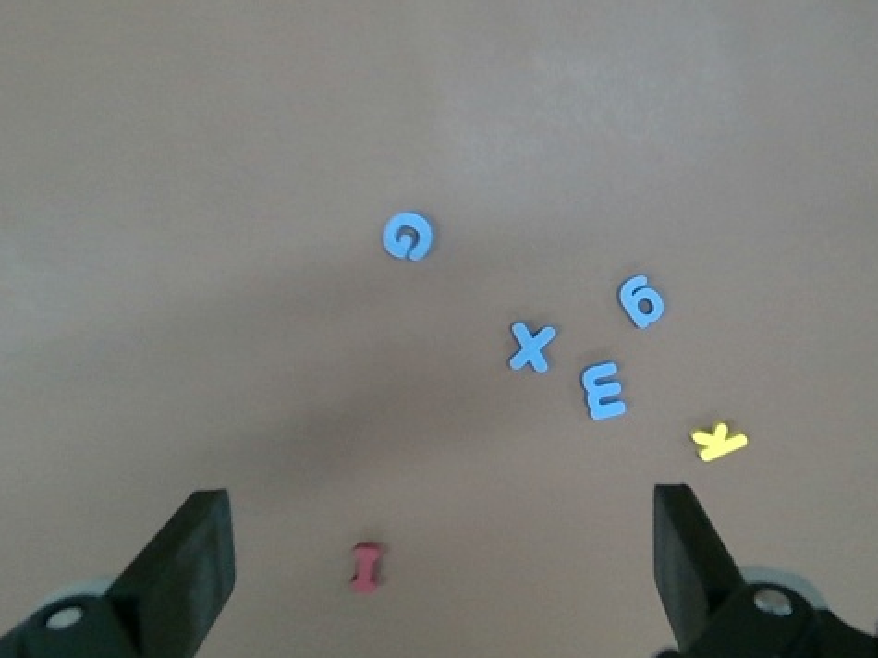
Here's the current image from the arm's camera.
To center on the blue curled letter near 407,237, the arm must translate left.
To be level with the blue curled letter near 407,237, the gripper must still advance 0.328 m.
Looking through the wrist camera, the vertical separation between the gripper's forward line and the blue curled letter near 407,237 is 0.021 m up.
